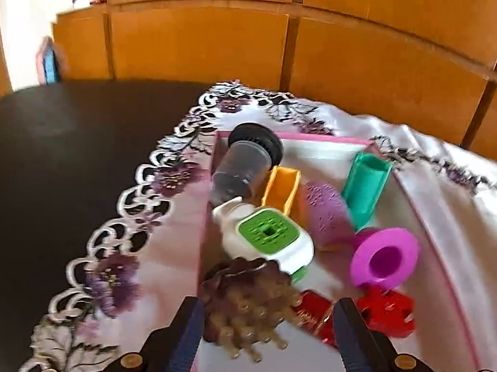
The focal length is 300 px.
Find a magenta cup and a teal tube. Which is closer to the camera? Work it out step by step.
Magenta cup: pixel (385, 258), depth ~ 21.5 cm
Teal tube: pixel (366, 190), depth ~ 25.5 cm
Depths: 21.5 < 25.5
Closer: magenta cup
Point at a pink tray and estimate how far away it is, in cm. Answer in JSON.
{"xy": [458, 313], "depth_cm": 18.3}
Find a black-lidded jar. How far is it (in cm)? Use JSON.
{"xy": [250, 159], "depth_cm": 25.6}
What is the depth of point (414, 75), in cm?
42.7
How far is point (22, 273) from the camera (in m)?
0.20
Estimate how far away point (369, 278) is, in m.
0.21
